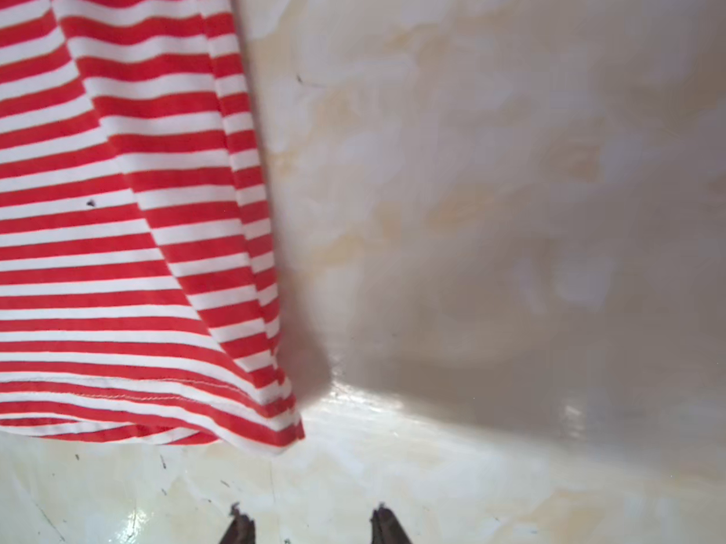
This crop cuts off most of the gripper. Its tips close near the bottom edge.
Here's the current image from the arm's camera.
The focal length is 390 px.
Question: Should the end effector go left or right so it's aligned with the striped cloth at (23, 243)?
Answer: left

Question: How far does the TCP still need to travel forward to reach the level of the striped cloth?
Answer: 80mm

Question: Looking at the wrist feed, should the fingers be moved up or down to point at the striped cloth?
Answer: up

